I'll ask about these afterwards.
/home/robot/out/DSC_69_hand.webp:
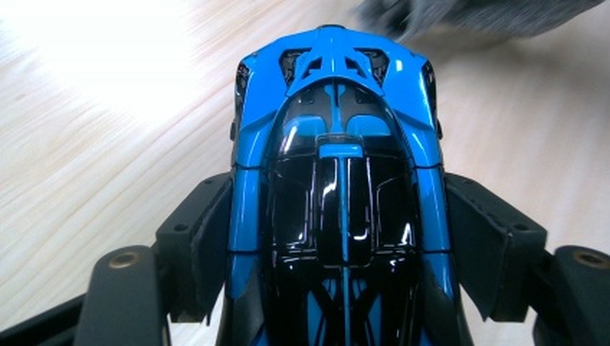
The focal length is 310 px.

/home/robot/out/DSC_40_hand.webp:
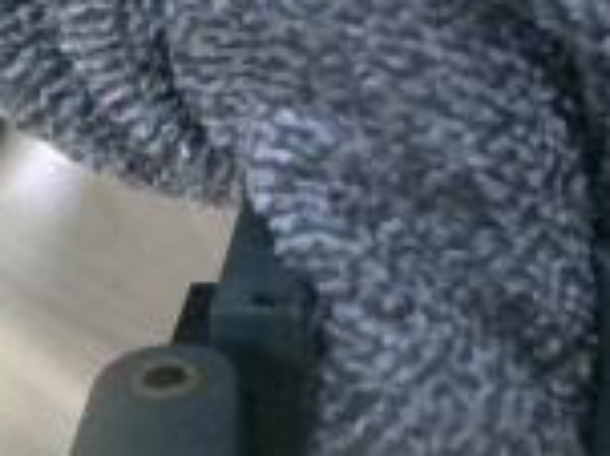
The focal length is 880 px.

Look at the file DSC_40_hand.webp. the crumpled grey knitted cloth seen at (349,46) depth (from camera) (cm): 7.4
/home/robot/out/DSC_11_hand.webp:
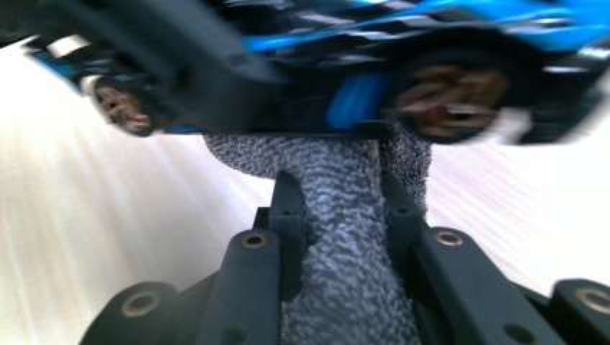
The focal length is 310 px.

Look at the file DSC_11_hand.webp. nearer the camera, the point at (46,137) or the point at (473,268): point at (473,268)
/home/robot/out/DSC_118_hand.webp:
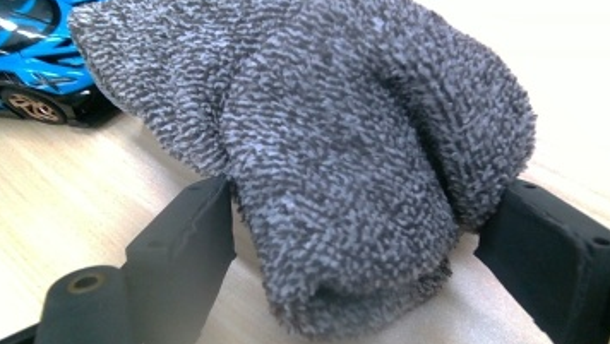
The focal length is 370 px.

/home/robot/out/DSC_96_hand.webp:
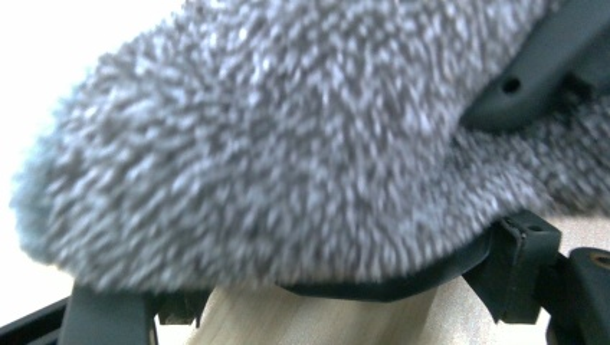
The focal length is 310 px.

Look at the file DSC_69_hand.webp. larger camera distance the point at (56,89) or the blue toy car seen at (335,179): point at (56,89)
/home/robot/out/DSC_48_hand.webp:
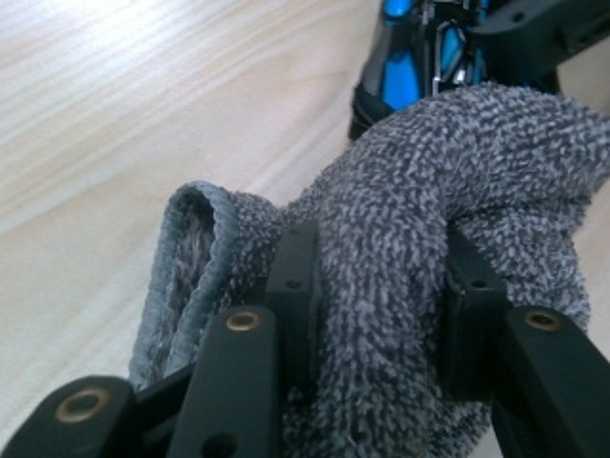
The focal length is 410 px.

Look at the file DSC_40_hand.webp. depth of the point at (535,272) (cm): 7.7
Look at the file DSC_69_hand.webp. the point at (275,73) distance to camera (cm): 9.3
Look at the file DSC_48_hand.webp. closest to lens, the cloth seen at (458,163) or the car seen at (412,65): cloth
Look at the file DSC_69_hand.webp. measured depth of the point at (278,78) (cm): 9.3
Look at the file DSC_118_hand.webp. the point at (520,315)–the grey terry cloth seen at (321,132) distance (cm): 9.2
